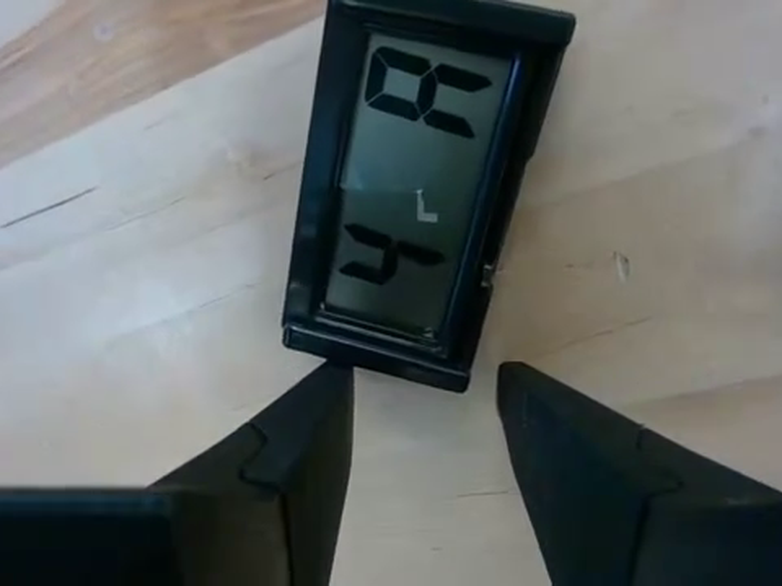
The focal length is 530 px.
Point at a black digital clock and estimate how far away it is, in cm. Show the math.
Pixel: (419, 181)
Endpoints: (305, 160), (513, 202)
Apparent size = √((513 − 305)² + (202 − 160)²) = 212 px
Real size ≈ 3.1 cm
Distance from the camera = focal length × real size / apparent size = 530 × 3.1 / 212 = 7.8 cm
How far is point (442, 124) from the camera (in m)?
0.073
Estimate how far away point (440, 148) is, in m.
0.074
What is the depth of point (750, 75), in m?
0.075
